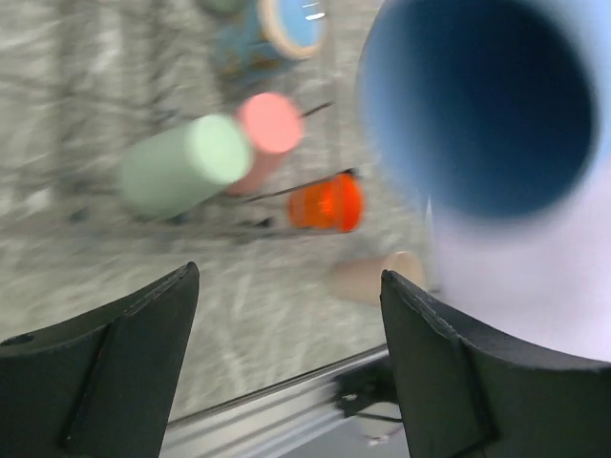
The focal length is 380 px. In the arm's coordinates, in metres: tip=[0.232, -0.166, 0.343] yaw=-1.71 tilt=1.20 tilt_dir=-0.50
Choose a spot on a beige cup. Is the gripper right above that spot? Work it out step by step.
Beige cup: at (355, 281)
Going straight down, the gripper lands at: (92, 288)
Error right in the image ≈ 0.343 m
Error up in the image ≈ 0.020 m
Image right, in the arm's axes = (cos(yaw), sin(yaw)) = (cos(-1.71), sin(-1.71)) = (-0.139, -0.990)
Image up, in the arm's axes = (-sin(yaw), cos(yaw)) = (0.990, -0.139)
Move = error right · image right + error up · image up = 0.343 · (-0.139, -0.990) + 0.020 · (0.990, -0.139) = (-0.028, -0.342) m
Target = tip + move = (0.232, -0.166) + (-0.028, -0.342) = (0.204, -0.508) m
Distance to move = √((-0.028)² + (-0.342)²) = 0.343 m
Lined up (within 0.02 m)? 0.343 ≥ 0.02, so no
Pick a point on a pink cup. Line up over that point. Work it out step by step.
Pink cup: at (270, 118)
Going straight down, the gripper lands at: (92, 288)
Error right in the image ≈ 0.099 m
Error up in the image ≈ 0.160 m
Image right, in the arm's axes = (cos(yaw), sin(yaw)) = (cos(-1.71), sin(-1.71)) = (-0.139, -0.990)
Image up, in the arm's axes = (-sin(yaw), cos(yaw)) = (0.990, -0.139)
Move = error right · image right + error up · image up = 0.099 · (-0.139, -0.990) + 0.160 · (0.990, -0.139) = (0.145, -0.120) m
Target = tip + move = (0.232, -0.166) + (0.145, -0.120) = (0.377, -0.286) m
Distance to move = √(0.145² + (-0.120)²) = 0.188 m
Lined up already (within 0.02 m)? 0.188 ≥ 0.02, so no
